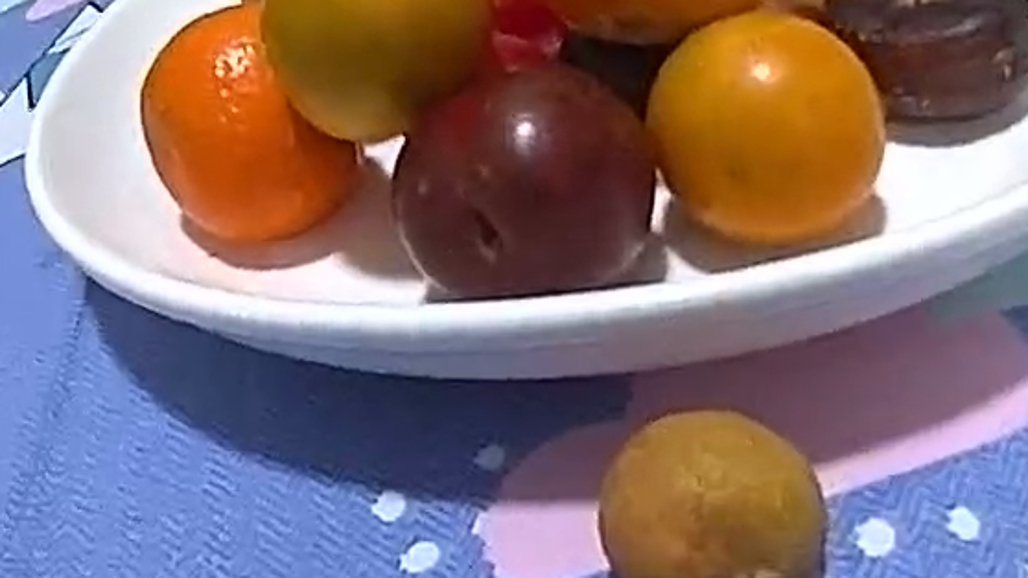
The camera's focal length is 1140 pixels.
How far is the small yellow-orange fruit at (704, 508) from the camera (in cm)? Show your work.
Physical size ≈ 2.9 cm
Edge pixels: (597, 504), (827, 513)
Size in the image = √((827 − 597)² + (513 − 504)²) = 230 px
Depth = focal length × physical size ÷ size in the image = 1140 × 2.9 ÷ 230 = 14.4 cm
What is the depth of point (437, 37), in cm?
16.5
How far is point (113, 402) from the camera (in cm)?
21.2
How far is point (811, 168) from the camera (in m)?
0.161
